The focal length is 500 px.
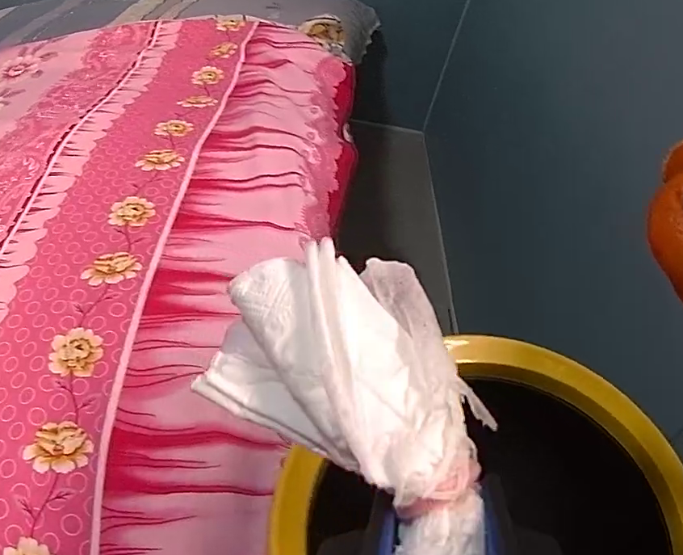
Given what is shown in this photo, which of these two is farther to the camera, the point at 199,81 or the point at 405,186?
the point at 405,186

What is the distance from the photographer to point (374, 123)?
69.33 inches

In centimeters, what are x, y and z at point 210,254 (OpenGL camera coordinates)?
(-11.9, 2.4, -44.1)

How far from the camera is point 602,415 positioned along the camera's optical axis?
11.65 inches

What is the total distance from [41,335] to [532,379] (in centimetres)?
38.1

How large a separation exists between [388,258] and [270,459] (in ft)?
3.085

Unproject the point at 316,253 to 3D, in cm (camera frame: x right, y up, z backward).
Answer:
(-0.6, 0.6, -13.0)

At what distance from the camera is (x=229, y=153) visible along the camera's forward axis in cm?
55.5

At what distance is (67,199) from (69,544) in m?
0.367

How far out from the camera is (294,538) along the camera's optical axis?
21.1cm

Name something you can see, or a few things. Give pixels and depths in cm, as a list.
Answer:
- pink floral bedspread [31, 229]: 44.8 cm
- white crumpled tissue [403, 471]: 10.1 cm

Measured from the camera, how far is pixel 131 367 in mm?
345

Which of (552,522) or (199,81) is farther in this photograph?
(199,81)

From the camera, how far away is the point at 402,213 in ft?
4.477

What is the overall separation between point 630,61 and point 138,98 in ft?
2.210

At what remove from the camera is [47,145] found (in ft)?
1.778

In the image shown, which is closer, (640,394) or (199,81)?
(640,394)

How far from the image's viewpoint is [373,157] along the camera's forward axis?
1575mm
